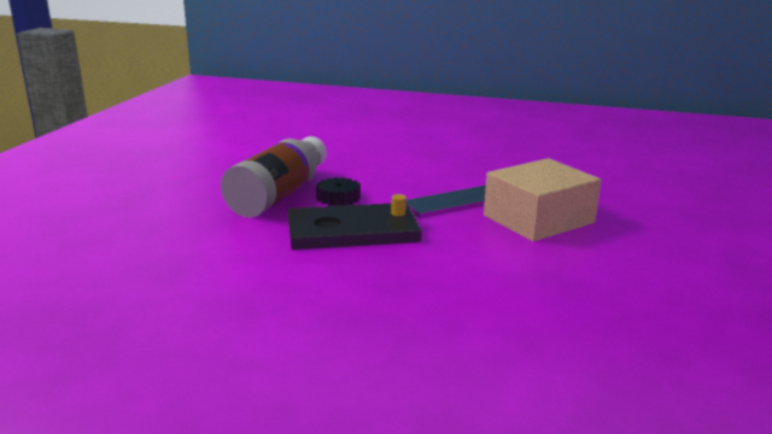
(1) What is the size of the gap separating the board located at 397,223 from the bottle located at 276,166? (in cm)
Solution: 1.5
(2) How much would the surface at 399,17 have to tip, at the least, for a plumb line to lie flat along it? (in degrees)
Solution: 0
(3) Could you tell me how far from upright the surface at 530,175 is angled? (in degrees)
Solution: 90
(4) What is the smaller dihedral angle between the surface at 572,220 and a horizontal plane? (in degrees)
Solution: 90
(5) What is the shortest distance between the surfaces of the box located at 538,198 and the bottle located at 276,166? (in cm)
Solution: 16.3
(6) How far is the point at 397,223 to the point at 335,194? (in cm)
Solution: 8.0
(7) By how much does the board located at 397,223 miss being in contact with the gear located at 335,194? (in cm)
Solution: 2.3
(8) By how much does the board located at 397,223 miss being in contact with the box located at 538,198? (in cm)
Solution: 6.6
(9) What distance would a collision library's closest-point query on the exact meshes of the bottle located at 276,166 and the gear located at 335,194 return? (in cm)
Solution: 1.0
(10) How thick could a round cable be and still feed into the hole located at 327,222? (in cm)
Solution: 2.3
